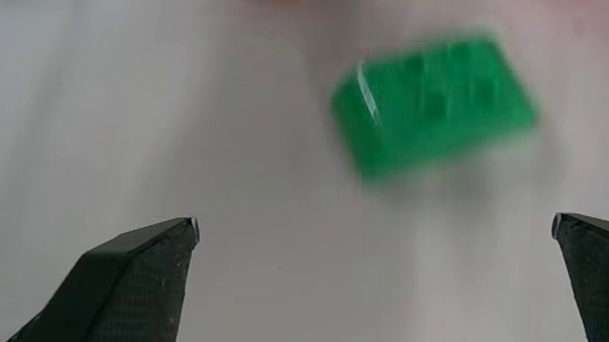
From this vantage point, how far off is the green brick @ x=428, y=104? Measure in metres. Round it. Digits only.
0.16
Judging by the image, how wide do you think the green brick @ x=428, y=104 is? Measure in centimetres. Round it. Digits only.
4
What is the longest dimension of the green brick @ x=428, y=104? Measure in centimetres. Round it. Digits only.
6
